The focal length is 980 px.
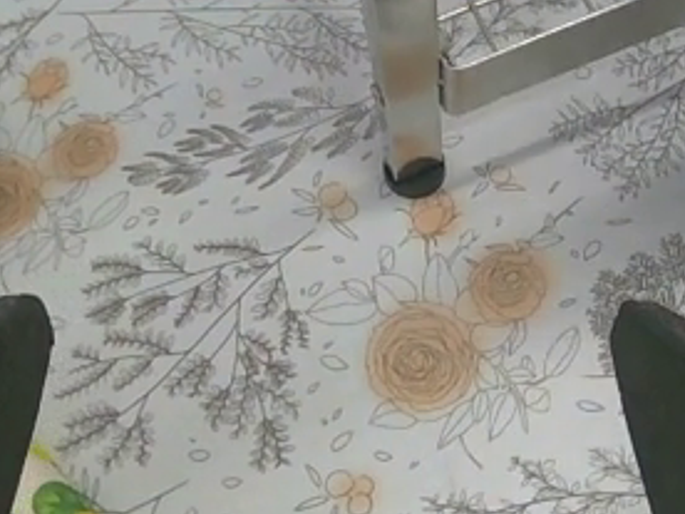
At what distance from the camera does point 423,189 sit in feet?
1.201

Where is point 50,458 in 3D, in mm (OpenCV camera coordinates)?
(-103, 71, 346)

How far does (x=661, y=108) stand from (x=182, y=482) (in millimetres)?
225

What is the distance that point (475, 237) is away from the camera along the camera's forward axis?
0.360 metres

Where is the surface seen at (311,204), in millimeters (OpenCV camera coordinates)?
(-12, -20, 372)

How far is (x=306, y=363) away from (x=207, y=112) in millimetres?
113

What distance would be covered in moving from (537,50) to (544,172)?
7.2cm

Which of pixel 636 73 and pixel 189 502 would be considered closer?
pixel 189 502

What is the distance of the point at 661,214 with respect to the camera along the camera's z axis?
0.355 m

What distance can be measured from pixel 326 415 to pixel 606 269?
0.370ft

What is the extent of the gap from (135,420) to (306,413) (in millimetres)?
61

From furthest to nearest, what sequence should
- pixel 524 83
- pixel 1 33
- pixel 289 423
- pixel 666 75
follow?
pixel 1 33 > pixel 666 75 > pixel 289 423 > pixel 524 83

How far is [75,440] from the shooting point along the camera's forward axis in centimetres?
34.9

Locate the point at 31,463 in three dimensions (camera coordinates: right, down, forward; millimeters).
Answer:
(-106, 70, 335)

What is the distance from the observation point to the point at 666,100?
37.2 centimetres

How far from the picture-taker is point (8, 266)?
1.235 ft

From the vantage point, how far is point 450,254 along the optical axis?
359mm

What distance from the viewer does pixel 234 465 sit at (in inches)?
13.38

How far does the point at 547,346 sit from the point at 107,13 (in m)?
0.232

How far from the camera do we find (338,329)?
0.353 m

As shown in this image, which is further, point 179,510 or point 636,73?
point 636,73

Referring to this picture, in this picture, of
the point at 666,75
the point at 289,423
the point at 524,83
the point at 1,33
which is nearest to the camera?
the point at 524,83
